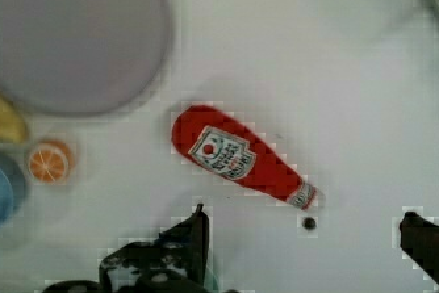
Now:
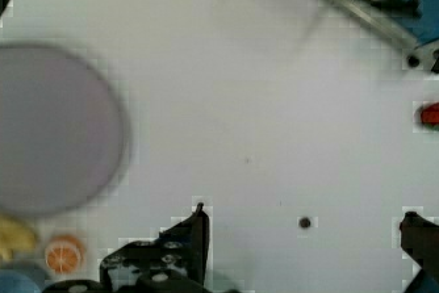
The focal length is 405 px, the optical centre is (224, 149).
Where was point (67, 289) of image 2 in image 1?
on the gripper
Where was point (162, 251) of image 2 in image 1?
on the gripper
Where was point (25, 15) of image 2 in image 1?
out of view
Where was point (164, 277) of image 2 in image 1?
on the gripper
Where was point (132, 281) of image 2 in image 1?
on the gripper
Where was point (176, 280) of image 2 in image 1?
on the gripper
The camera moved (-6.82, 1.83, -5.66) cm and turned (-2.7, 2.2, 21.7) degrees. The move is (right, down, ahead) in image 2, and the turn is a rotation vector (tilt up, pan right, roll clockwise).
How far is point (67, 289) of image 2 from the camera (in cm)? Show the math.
In image 1: it moves with the camera, so can't triangulate
Estimated depth ≈ 9.7 cm
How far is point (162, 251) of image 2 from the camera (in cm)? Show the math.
In image 1: it moves with the camera, so can't triangulate
Estimated depth ≈ 12.1 cm
